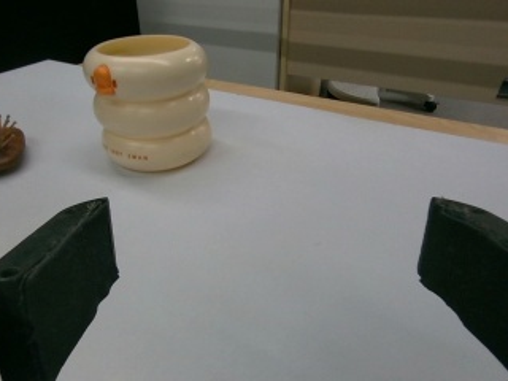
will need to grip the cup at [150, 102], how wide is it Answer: Somewhere near 9.6 cm.
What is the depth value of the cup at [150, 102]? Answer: It's 27.0 cm away.
